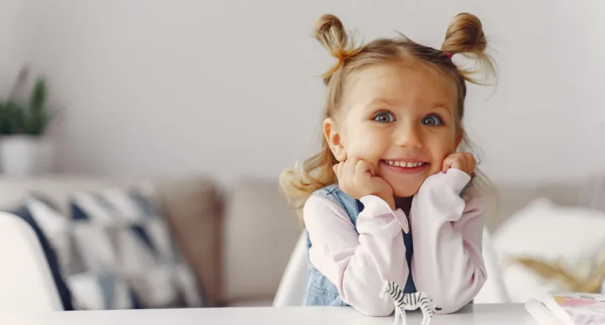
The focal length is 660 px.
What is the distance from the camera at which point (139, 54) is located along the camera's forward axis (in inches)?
104

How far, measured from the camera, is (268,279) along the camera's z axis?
2.31 metres

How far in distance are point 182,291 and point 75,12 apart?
1.24 metres

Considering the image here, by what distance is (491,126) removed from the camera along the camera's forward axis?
96.9 inches

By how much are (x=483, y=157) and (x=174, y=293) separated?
1.44m

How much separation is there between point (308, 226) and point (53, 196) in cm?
160

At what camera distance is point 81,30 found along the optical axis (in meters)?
2.64

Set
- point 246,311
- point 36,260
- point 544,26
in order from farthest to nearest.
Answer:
point 544,26
point 36,260
point 246,311

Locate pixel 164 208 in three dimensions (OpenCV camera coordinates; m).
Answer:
(-0.49, 0.16, 2.32)

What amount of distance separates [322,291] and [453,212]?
0.76ft

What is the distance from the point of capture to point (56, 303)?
1.23m

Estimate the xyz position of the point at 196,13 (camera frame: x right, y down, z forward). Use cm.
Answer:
(-42, -58, 259)

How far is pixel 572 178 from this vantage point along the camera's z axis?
97.4 inches

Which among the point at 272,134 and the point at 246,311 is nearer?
the point at 246,311

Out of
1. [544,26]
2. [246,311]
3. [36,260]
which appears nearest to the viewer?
[246,311]

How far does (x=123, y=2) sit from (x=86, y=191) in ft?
2.75

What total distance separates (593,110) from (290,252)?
1215 mm

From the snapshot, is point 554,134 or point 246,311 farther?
point 554,134

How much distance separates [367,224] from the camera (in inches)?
29.3

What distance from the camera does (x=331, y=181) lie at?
2.95 ft

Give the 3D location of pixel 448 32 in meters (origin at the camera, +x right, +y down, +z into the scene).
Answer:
(0.18, -0.16, 0.80)

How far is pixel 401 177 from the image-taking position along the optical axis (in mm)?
777

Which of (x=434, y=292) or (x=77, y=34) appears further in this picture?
(x=77, y=34)
